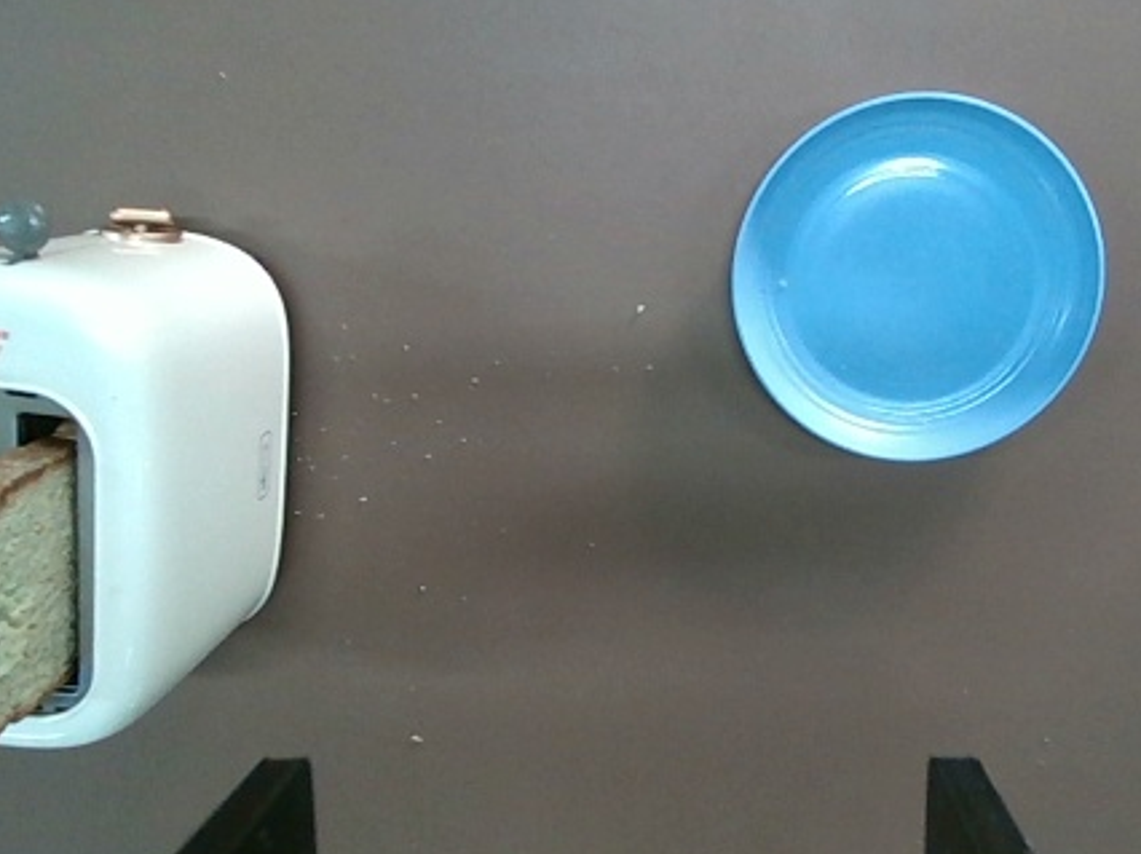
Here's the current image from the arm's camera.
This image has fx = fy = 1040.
Is the toaster neither left of the centre nor in the exact middle of the photo?
no
With the gripper at the image centre, which of its sides is less likely to bump the toaster, left or right?
right
